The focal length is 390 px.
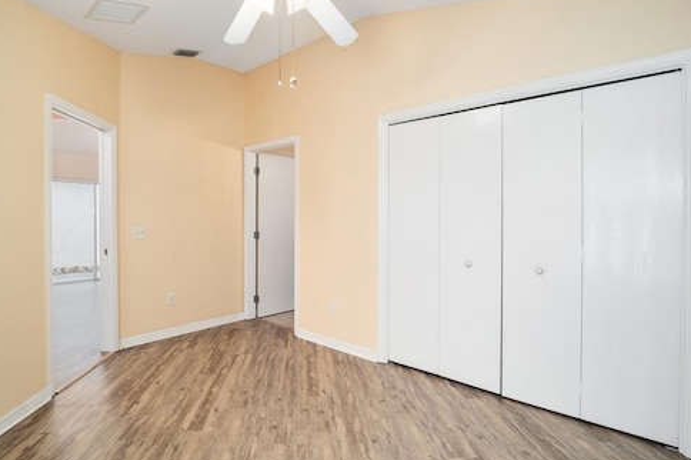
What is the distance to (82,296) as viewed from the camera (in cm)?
561

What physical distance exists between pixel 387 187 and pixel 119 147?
96.8 inches

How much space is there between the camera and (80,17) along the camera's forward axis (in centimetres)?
255

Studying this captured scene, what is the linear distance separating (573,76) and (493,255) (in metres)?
1.17

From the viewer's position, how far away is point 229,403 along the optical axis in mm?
2436

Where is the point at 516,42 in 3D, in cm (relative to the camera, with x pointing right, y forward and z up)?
(107, 254, 120)

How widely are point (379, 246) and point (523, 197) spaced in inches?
44.0

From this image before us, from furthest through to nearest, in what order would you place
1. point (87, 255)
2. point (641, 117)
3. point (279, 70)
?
point (87, 255)
point (279, 70)
point (641, 117)

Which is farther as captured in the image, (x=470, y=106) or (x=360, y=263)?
(x=360, y=263)

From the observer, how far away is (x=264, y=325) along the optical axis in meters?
4.23

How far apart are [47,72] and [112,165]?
3.28 ft

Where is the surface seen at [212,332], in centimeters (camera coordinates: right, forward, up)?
(-141, 393, -107)

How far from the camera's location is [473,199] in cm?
278

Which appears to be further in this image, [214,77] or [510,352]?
[214,77]

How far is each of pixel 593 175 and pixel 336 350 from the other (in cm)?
236

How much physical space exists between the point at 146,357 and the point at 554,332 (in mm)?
3095

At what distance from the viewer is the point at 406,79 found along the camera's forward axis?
303 cm

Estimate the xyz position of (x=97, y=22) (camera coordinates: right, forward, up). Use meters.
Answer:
(-1.83, 2.66, 1.53)

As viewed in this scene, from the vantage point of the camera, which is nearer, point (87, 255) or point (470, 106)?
point (470, 106)

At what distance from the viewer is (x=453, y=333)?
2.90 m

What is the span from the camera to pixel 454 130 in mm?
2847

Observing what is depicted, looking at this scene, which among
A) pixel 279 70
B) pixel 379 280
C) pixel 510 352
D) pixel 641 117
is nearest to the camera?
pixel 641 117

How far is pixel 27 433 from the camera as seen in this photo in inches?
79.9
